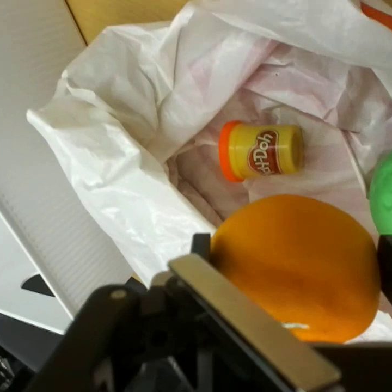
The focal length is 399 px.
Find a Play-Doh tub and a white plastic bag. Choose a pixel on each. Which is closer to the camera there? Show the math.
Play-Doh tub: at (263, 150), depth ≈ 29.5 cm
White plastic bag: at (116, 163), depth ≈ 24.3 cm
Depths: 24.3 < 29.5
Answer: white plastic bag
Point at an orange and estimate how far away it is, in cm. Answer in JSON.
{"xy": [300, 272], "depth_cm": 13.3}
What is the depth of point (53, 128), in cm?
24.7
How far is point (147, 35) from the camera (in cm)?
29.2
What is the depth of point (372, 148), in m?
0.273
